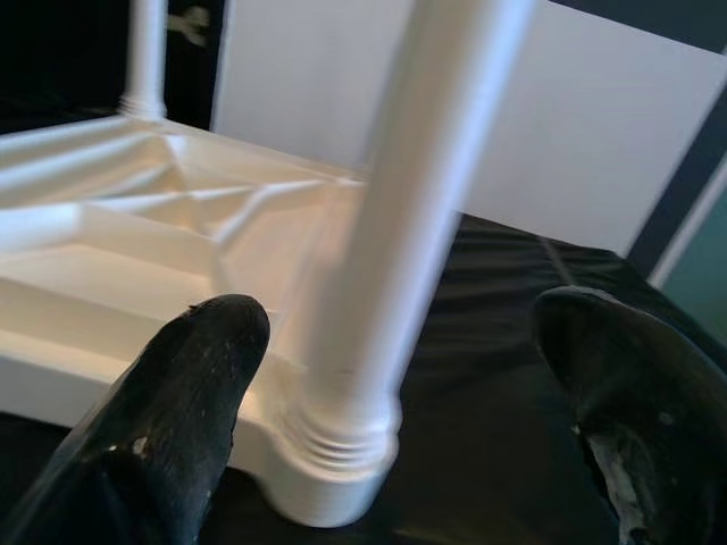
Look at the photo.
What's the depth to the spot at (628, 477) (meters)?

0.069 m.

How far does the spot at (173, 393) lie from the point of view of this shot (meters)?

Maybe 0.063 m.

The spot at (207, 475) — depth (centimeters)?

Roughly 7.1 cm from the viewpoint.

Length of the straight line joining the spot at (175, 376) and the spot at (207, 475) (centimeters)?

Approximately 1.8 cm.

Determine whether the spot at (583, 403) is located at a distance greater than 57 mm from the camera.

Yes

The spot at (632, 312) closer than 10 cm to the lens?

Yes

